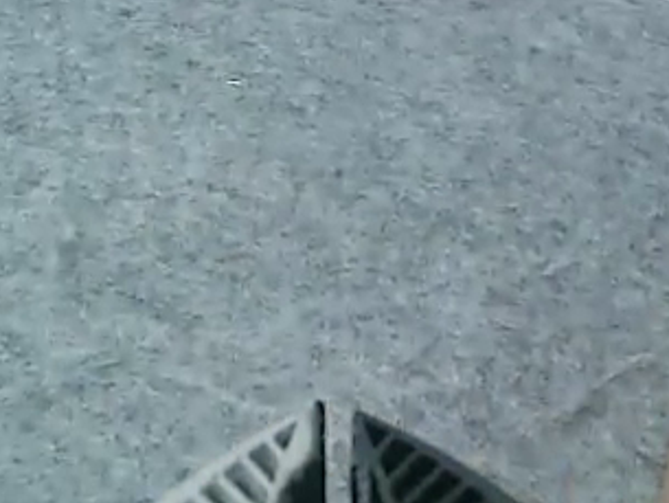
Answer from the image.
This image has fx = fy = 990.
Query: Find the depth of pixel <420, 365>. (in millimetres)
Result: 259
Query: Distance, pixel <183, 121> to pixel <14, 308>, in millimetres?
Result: 82
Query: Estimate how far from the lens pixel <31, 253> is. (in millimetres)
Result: 266
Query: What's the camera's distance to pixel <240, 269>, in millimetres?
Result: 272
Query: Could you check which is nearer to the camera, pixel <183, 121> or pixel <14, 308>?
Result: pixel <14, 308>
